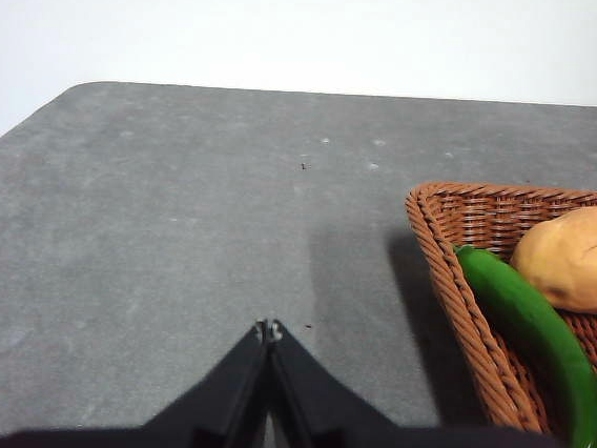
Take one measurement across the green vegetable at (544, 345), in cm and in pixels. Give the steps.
Real span ≈ 2.5 cm
Endpoints: (526, 356), (569, 330)
Span in pixels = √((569 - 526)² + (356 - 330)²) = 50 px
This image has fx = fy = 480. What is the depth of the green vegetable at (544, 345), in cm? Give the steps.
Depth = focal length · real span / span in pixels = 480 · 2.5 / 50 = 24.0 cm
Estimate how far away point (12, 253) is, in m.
0.35
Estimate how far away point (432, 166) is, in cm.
52.2
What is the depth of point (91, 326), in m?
0.29
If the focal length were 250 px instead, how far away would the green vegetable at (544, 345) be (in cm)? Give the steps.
Depth = focal length · real span / span in pixels = 250 · 2.5 / 50 = 12.5 cm
